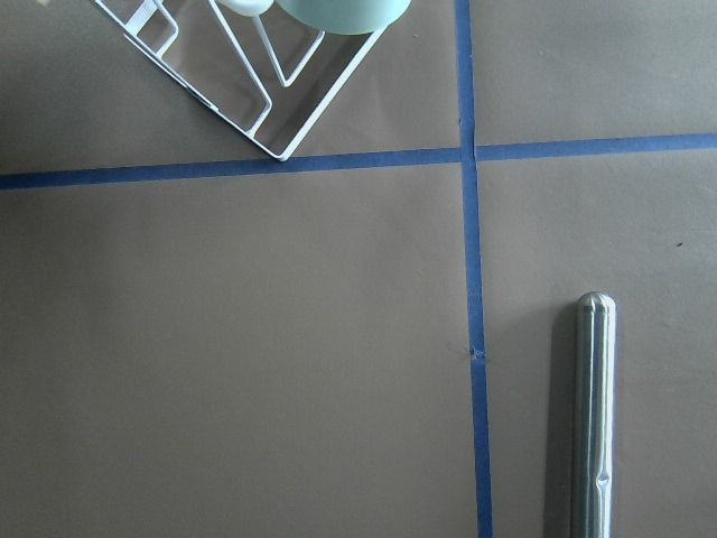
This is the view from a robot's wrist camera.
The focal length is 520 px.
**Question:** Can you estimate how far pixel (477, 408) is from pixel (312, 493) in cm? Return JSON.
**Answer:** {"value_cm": 12.5}

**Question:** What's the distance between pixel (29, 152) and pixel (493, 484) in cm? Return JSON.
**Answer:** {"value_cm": 38.1}

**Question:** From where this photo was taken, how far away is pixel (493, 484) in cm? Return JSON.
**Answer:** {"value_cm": 34.9}

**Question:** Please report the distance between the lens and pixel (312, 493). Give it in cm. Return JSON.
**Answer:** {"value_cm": 35.1}

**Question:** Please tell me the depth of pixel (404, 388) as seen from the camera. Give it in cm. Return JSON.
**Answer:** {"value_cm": 34.8}

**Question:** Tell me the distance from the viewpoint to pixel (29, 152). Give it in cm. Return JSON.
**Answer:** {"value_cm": 34.6}

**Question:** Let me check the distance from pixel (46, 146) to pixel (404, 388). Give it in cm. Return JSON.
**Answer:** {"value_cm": 28.8}

